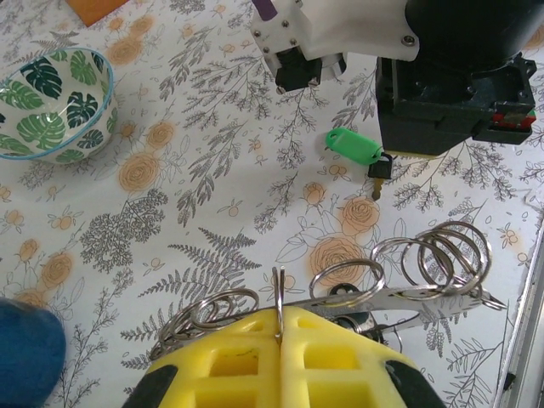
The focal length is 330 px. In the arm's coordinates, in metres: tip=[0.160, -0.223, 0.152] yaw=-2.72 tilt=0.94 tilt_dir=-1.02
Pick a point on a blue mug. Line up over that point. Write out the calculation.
Blue mug: pixel (32, 339)
Where the gripper would land: (319, 352)
Offset right in the image ≈ -0.185 m
Offset up in the image ≈ 0.010 m
Image right, in the arm's axes = (cos(yaw), sin(yaw)) = (cos(-2.72), sin(-2.72)) = (-0.912, -0.409)
Image up, in the arm's axes = (-sin(yaw), cos(yaw)) = (0.409, -0.912)
Move = offset right × image right + offset up × image up = -0.185 × (-0.912, -0.409) + 0.010 × (0.409, -0.912) = (0.173, 0.067) m
New position = tip + move = (0.160, -0.223) + (0.173, 0.067) = (0.333, -0.156) m
Distance to move = √(0.173² + 0.067²) = 0.186 m
Already lined up (within 0.02 m)? 0.186 ≥ 0.02, so no
